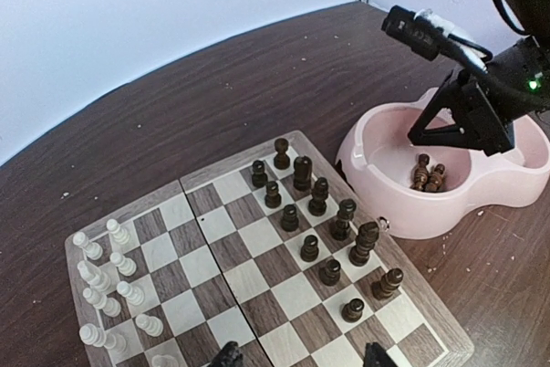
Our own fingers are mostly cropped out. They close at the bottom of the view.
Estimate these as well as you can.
- approach-axis distance from the gripper tips to the pink double bowl @ (507, 177): 209 mm
- approach-axis distance from the gripper tips to the dark pawn @ (316, 206): 179 mm
- approach-axis distance from the gripper tips to the board @ (222, 275): 131 mm
- lateral correction for the dark pawn @ (316, 206): right
- the board @ (222, 275) side relative to gripper (left/right): left
